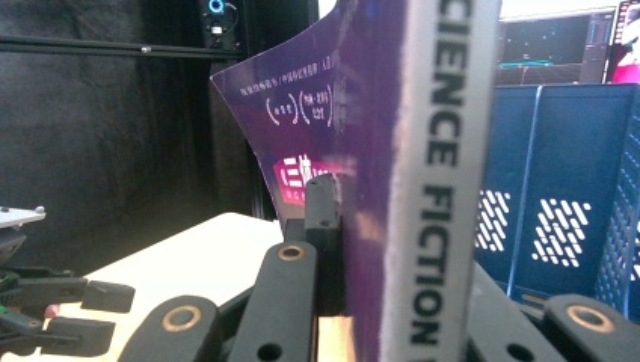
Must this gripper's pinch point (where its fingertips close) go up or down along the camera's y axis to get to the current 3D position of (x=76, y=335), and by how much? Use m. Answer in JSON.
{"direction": "down", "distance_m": 0.102}

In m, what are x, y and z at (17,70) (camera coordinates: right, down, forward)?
(-0.893, -0.327, 0.966)

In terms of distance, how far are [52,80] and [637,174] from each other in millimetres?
1389

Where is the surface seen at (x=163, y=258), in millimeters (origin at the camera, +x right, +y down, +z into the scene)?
(-280, 141, 588)

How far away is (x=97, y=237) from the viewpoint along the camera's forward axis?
1.190 m

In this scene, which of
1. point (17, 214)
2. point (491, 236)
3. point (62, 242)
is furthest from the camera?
point (62, 242)

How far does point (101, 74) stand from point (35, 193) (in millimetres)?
449

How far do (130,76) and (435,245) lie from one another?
1437mm

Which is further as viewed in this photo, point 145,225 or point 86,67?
point 145,225

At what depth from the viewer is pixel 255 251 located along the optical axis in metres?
0.598

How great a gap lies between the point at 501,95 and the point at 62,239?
1326mm

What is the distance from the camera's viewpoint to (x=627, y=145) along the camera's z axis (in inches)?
13.25

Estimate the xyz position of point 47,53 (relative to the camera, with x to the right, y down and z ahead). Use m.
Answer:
(-0.838, -0.392, 1.004)

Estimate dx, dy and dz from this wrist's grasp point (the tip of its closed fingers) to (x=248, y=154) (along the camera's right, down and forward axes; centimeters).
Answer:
(-38.0, -14.2, 160.5)

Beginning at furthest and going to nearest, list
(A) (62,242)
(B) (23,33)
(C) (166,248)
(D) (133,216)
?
(D) (133,216) > (A) (62,242) > (B) (23,33) > (C) (166,248)

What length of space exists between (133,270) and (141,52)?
3.123ft

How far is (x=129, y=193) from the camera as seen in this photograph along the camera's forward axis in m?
1.271

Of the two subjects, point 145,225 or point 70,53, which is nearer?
point 70,53

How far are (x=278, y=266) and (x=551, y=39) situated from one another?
195.2 cm

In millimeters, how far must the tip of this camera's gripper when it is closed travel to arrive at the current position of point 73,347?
239

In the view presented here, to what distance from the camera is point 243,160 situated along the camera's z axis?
1.747 meters

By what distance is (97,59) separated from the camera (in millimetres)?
1122

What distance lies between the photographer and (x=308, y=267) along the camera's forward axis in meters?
0.069

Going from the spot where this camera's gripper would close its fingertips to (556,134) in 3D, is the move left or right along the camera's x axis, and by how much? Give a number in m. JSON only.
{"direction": "right", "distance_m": 0.266}

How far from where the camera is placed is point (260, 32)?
1.560m

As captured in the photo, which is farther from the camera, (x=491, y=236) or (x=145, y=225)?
(x=145, y=225)

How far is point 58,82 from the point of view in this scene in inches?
41.10
